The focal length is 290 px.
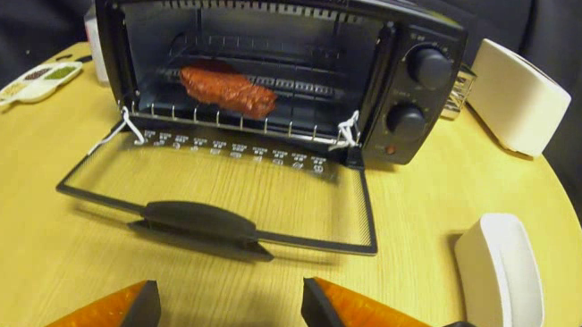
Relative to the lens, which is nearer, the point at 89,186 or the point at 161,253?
the point at 161,253

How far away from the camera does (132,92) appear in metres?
0.265

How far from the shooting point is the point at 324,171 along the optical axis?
0.302m

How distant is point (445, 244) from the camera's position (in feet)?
0.823

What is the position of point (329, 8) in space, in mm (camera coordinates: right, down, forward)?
(36, -133, 193)

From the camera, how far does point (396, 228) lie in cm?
26.0

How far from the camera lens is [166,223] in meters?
0.190

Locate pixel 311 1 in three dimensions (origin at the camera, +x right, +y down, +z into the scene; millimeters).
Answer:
(23, -139, 190)

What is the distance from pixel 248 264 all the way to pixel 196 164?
13.1 centimetres

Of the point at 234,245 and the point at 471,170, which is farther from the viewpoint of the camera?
the point at 471,170

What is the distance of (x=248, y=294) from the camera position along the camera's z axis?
193 mm

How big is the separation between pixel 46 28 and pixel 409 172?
2.974 feet

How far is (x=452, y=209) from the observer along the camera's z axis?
289mm

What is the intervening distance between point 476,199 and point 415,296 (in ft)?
0.579

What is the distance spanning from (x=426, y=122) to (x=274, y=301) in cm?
21.8

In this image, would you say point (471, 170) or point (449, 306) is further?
point (471, 170)

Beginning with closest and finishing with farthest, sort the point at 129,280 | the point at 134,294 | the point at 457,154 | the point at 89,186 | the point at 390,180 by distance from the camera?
the point at 134,294 → the point at 129,280 → the point at 89,186 → the point at 390,180 → the point at 457,154

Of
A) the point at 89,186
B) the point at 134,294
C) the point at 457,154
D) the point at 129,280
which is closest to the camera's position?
the point at 134,294

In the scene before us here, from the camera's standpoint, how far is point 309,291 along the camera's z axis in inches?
5.31

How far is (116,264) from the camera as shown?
18.8 centimetres

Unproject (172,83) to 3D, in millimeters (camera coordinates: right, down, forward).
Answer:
(-146, -118, 336)

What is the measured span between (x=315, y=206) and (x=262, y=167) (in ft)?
0.234

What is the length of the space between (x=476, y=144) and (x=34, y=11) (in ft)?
3.466
